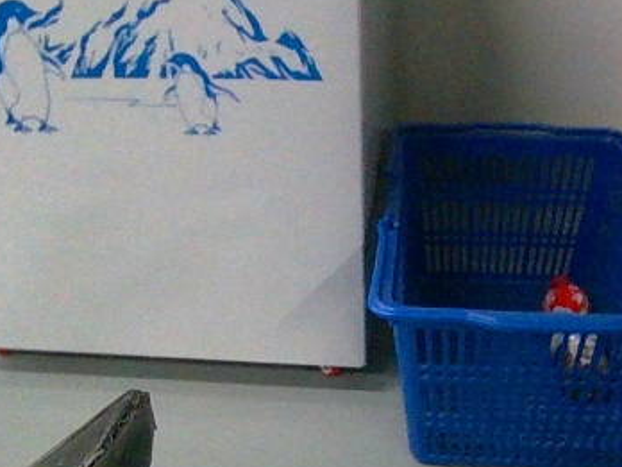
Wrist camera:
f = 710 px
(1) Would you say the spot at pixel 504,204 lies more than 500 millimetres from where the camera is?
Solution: Yes
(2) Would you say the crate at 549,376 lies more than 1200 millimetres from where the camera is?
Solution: No
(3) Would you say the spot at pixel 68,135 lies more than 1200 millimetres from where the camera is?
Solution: No
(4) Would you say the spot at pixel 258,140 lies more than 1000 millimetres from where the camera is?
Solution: No
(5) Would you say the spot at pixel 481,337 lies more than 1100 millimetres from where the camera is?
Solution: No
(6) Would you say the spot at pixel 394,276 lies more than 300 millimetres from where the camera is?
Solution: Yes
